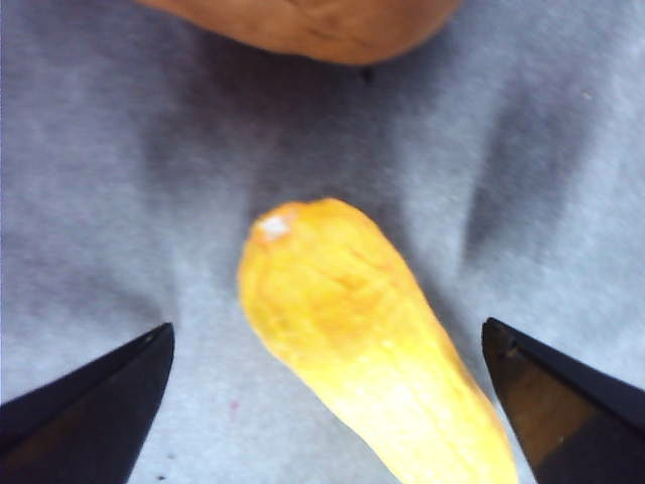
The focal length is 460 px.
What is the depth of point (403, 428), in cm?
11.6
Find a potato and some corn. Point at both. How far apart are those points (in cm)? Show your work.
Potato: at (312, 25), depth ≈ 8.3 cm
Corn: at (363, 342), depth ≈ 10.4 cm
Gap across the image ≈ 6.3 cm
Depth gap = 10.4 − 8.3 = 2.1 cm
Distance = √(gap across the image² + depth gap²) = √(6.3² + 2.1²) = 6.6 cm
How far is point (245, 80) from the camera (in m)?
0.125
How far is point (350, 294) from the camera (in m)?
0.102
